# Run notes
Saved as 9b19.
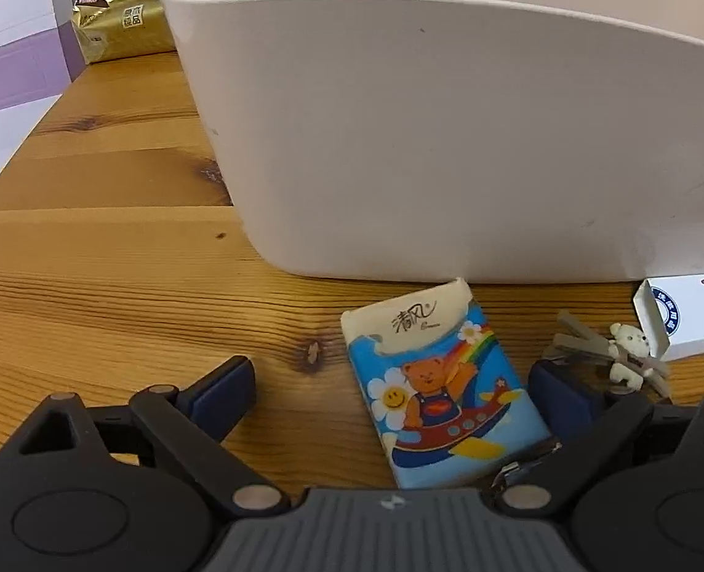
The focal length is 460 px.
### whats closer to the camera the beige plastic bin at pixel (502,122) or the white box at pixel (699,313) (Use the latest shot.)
the beige plastic bin

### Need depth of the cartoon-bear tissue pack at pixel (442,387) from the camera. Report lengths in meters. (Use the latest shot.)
0.134 m or so.

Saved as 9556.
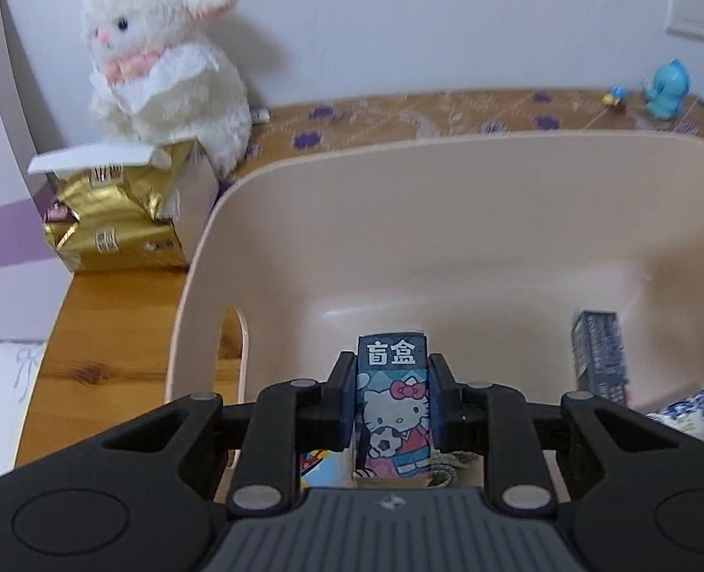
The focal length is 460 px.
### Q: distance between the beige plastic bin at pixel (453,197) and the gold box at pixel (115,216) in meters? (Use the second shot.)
I get 0.262 m.

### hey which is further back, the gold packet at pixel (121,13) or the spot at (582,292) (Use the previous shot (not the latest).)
Looks like the gold packet at pixel (121,13).

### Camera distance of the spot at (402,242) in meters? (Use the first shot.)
I'd say 0.153 m.

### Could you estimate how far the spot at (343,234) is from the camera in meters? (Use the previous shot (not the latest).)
0.152 m, roughly.

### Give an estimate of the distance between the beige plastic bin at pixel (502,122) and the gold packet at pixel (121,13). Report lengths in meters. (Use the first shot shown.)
About 0.357 m.

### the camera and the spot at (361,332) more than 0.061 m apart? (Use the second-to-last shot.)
Yes.

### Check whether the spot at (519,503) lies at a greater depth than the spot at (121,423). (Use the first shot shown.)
No.

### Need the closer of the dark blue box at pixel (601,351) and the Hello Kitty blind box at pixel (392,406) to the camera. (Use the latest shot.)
The Hello Kitty blind box is closer.

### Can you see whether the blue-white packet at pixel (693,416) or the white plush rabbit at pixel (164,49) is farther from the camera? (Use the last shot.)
That would be the white plush rabbit.

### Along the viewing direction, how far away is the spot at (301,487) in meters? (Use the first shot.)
It's roughly 0.141 m from the lens.

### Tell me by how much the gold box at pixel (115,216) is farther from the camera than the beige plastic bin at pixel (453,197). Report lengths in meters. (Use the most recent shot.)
Approximately 0.082 m.

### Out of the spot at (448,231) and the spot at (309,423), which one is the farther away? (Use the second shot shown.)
The more distant is the spot at (448,231).

